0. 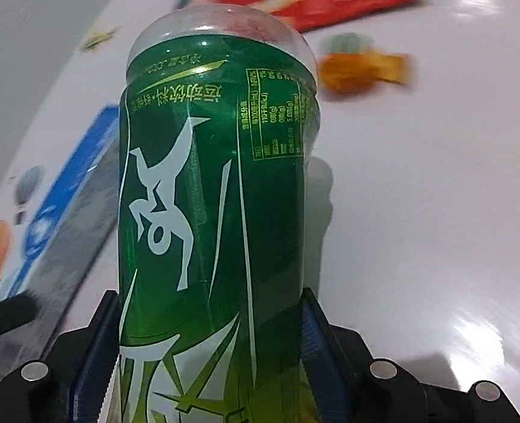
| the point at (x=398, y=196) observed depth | 158 millimetres |
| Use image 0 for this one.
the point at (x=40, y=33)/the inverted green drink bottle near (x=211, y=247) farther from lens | the point at (x=40, y=33) |
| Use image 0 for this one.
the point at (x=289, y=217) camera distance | 100 millimetres |
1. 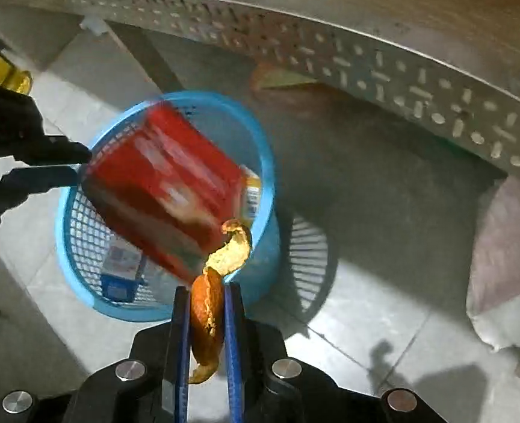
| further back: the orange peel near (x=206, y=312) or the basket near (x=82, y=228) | the basket |
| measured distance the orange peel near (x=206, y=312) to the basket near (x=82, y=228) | 329 millimetres |
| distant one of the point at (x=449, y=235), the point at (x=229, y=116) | the point at (x=449, y=235) |
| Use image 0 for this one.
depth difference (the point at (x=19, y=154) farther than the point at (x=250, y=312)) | 238 millimetres |
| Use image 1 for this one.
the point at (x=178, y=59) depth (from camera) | 708 millimetres |
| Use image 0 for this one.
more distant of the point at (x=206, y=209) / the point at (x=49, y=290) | the point at (x=49, y=290) |
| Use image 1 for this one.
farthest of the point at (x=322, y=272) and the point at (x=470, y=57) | the point at (x=322, y=272) |
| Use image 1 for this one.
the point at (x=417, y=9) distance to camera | 154 millimetres |
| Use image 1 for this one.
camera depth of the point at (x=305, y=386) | 74 millimetres |
